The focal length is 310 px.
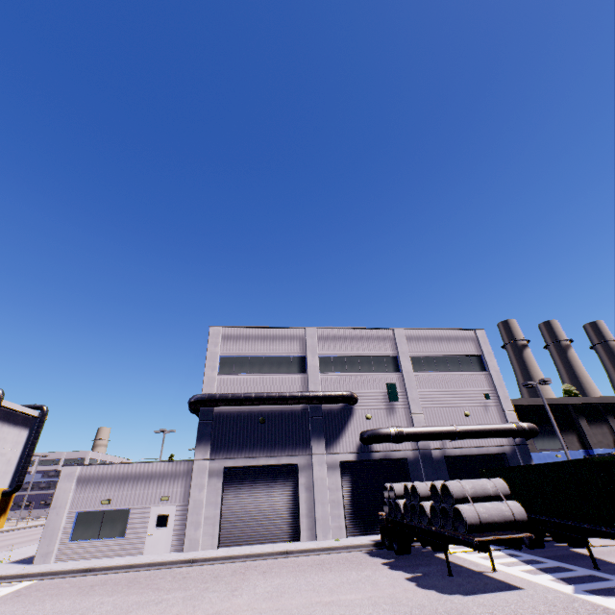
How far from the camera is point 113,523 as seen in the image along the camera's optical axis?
18.7 m

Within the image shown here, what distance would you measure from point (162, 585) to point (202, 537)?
21.1 feet

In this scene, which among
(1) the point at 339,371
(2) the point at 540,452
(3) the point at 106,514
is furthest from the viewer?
(2) the point at 540,452

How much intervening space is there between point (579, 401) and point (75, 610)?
1914 inches

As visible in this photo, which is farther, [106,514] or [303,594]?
[106,514]

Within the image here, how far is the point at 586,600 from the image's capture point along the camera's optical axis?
29.3 feet

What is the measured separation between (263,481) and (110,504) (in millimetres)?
9391

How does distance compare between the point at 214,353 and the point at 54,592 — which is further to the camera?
the point at 214,353

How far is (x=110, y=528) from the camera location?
60.8 feet

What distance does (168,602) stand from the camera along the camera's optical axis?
35.3 feet

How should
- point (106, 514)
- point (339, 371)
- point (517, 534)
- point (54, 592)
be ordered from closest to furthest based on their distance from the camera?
point (517, 534), point (54, 592), point (106, 514), point (339, 371)

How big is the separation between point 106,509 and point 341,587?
15.8 metres

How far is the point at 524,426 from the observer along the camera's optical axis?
23219 millimetres

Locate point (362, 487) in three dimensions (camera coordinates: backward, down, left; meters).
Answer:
(-21.50, 12.60, -3.86)

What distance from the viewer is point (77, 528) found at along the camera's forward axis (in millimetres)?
18359

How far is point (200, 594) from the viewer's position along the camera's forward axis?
37.6ft

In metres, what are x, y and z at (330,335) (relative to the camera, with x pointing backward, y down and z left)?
(-26.81, 2.47, -1.97)

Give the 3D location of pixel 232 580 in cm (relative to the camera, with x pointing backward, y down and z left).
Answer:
(-1293, 1150, 317)

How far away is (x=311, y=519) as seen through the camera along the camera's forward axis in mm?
19953

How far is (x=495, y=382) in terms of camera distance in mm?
26281

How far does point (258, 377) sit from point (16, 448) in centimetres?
4886

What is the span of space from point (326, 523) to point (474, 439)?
509 inches
